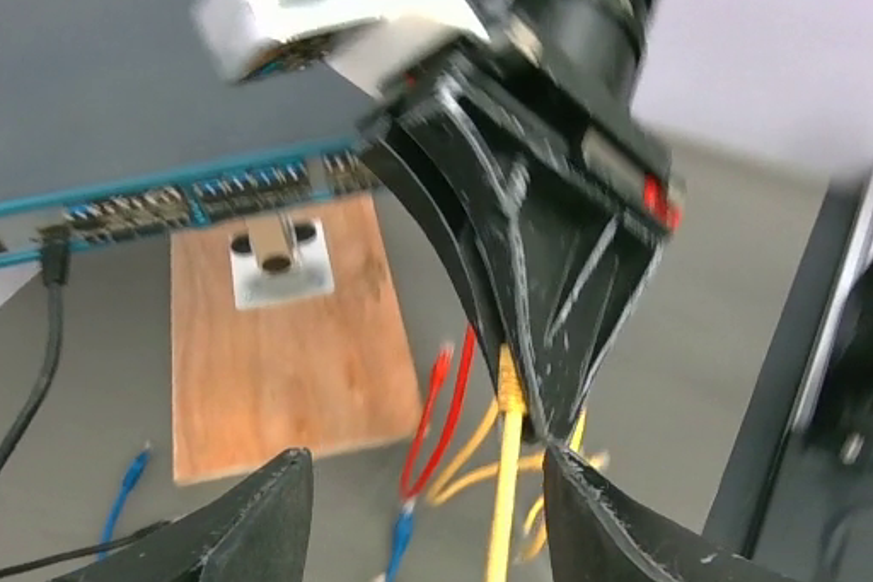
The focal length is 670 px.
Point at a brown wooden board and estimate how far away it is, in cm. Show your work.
Location: (312, 372)
Opposite edges: (173, 360), (400, 313)
Apparent size = sqrt((400 - 173)**2 + (360 - 313)**2) = 232 px
Physical size ~ 22.1 cm
Depth = focal length * physical size / apparent size = 670 * 22.1 / 232 = 63.8 cm
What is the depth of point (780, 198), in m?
0.74
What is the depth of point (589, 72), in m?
0.21
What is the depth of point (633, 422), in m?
0.59
